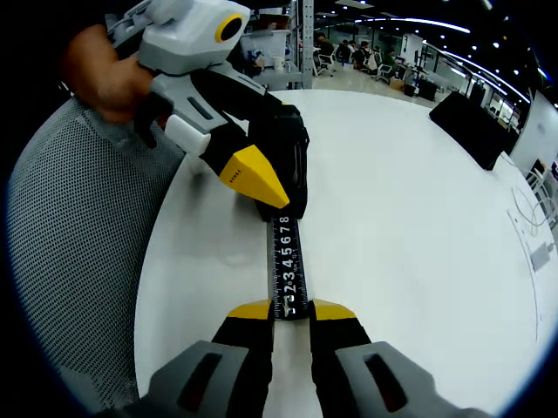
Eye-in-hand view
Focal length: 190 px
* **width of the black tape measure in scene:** 0.023 metres
